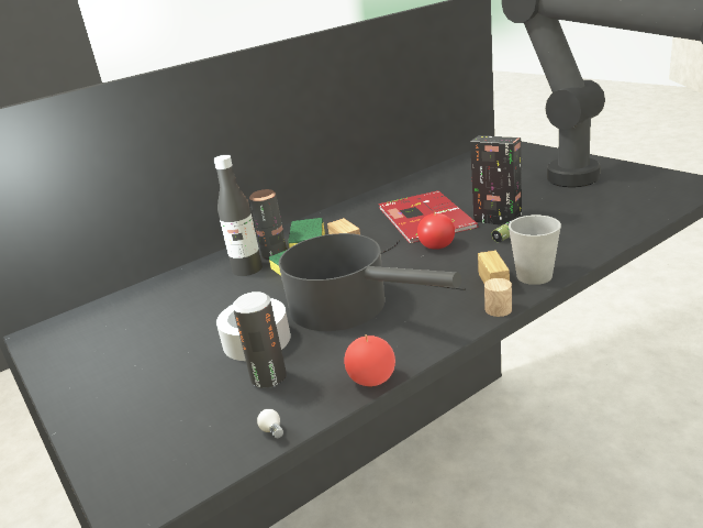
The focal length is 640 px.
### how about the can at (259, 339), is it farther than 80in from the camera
No

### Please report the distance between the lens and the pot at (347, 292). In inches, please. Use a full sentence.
The range from the camera to the pot at (347, 292) is 39.3in.

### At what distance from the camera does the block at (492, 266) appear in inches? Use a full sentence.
The picture puts the block at (492, 266) at a depth of 41.8in.

